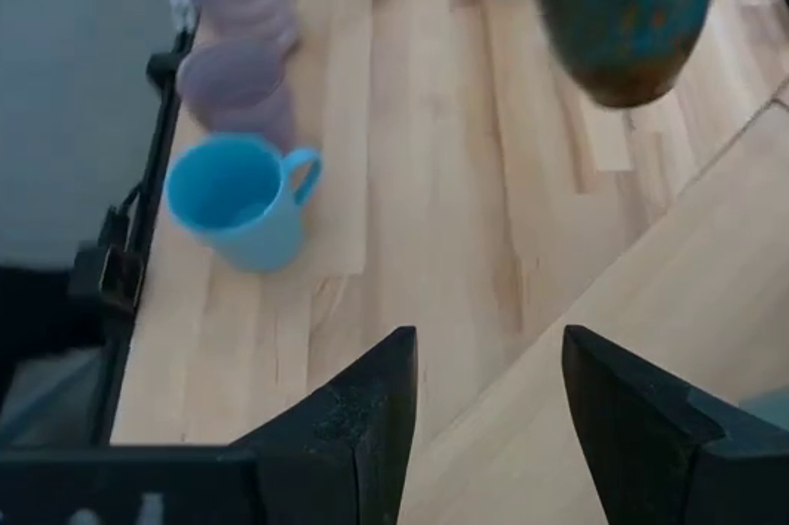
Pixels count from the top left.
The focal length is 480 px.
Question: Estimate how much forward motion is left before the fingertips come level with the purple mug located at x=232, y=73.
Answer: 0.357m.

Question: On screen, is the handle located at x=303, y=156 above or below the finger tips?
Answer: Above.

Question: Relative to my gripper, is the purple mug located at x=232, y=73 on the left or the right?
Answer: Left.

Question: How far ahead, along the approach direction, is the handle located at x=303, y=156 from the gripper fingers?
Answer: 0.294m.

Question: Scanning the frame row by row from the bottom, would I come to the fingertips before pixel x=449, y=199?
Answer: Yes.

